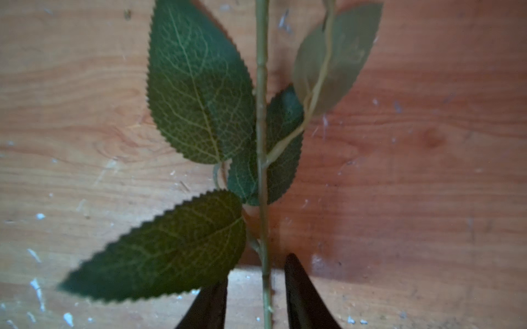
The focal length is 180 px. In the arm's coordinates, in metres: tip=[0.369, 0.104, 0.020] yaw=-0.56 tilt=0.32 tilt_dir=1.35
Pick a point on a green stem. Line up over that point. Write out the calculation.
Green stem: at (262, 77)
Going straight down, the gripper lands at: (256, 259)
Error right in the picture ≈ 0.003 m
Error up in the picture ≈ 0.085 m
Picture right, in the arm's axes = (cos(yaw), sin(yaw)) = (cos(-0.56), sin(-0.56)) = (0.847, -0.531)
Picture up, in the arm's axes = (-sin(yaw), cos(yaw)) = (0.531, 0.847)
Move = error right × picture right + error up × picture up = 0.003 × (0.847, -0.531) + 0.085 × (0.531, 0.847) = (0.048, 0.070) m
Goal = tip + move = (0.369, 0.104) + (0.048, 0.070) = (0.417, 0.174) m
Distance to move = √(0.048² + 0.070²) = 0.085 m
Lined up already (within 0.02 m)? 0.085 ≥ 0.02, so no
